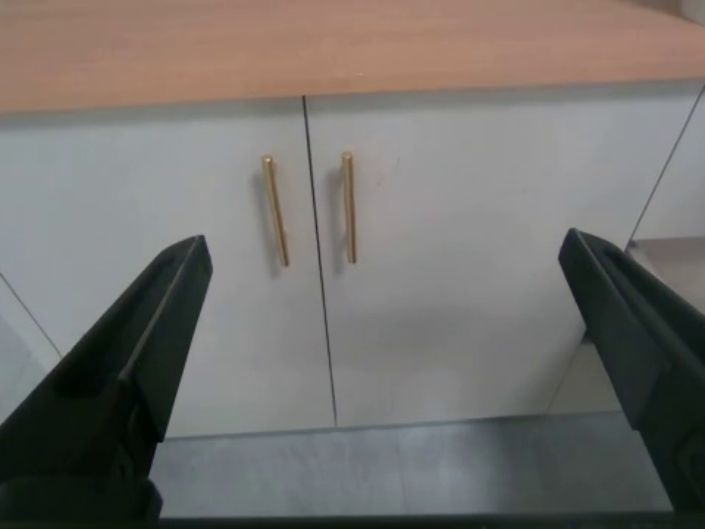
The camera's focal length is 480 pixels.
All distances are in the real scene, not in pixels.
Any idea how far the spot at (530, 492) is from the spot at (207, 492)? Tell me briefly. Around 614 mm, point to point.
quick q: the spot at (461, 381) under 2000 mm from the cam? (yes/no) yes
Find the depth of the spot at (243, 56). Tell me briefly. Approximately 451 mm.
